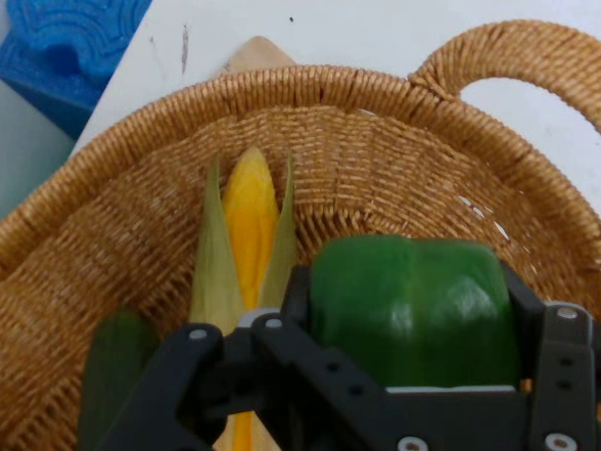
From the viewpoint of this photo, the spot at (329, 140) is 289 mm away.
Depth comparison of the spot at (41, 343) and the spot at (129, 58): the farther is the spot at (129, 58).
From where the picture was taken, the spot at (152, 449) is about 100 mm away.
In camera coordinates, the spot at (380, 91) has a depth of 258 mm.
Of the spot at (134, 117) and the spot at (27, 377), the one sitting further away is the spot at (27, 377).
